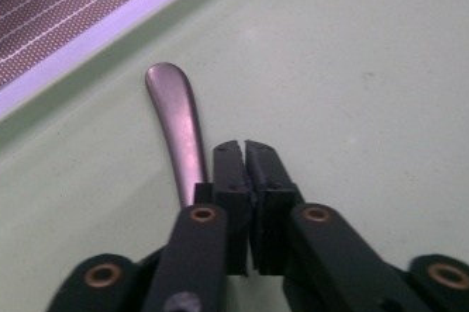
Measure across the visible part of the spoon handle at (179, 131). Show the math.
True size ≈ 1.5 cm
Edges: (165, 136), (199, 126)
Size in the image = sqrt((199 - 165)^2 + (136 - 126)^2) = 35 px
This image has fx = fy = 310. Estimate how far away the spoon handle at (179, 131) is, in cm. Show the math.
Distance from the camera = focal length * true size / size in the image = 310 * 1.5 / 35 = 13.3 cm
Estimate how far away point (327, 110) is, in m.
0.137
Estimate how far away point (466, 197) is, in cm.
12.3
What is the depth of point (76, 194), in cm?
11.9
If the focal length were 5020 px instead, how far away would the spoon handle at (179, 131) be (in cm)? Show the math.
Distance from the camera = focal length * true size / size in the image = 5020 * 1.5 / 35 = 215.1 cm
